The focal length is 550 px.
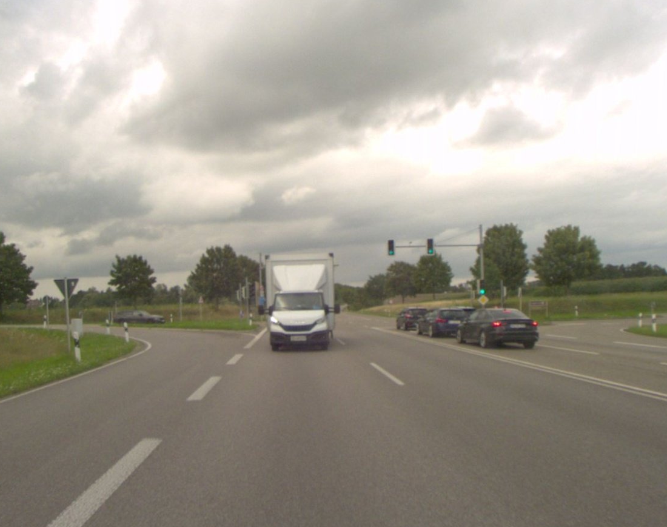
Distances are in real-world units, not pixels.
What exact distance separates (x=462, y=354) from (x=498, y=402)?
907 cm

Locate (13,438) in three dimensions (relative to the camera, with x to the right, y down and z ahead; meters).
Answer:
(-4.45, 2.41, 7.05)

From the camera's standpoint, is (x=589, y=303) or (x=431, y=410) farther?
(x=589, y=303)

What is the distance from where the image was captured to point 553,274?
73.3 m

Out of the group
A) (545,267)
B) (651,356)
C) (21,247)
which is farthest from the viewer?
(545,267)

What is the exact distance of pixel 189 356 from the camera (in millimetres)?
18806

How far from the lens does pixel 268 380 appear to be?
40.2 feet

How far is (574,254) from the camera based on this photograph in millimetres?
71276

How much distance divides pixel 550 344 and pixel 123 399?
18130 millimetres

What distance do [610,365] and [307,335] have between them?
922cm

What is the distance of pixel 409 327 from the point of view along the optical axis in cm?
3415

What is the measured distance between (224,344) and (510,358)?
12547mm

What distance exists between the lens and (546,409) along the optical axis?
8.66m

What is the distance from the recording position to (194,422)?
7839mm

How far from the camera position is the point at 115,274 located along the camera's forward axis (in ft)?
227

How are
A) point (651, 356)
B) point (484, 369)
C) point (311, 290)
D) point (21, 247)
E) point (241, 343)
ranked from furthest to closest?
point (21, 247), point (241, 343), point (311, 290), point (651, 356), point (484, 369)

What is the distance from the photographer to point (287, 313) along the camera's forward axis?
20.1m

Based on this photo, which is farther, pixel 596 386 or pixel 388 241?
pixel 388 241

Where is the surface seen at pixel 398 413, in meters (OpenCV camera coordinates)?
(0.92, 2.28, 8.25)

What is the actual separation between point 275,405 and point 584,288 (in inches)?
3224

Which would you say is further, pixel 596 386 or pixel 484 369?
pixel 484 369

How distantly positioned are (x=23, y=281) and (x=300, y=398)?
6262cm

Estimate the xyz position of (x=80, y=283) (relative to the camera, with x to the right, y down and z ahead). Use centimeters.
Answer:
(-838, 67, 1740)
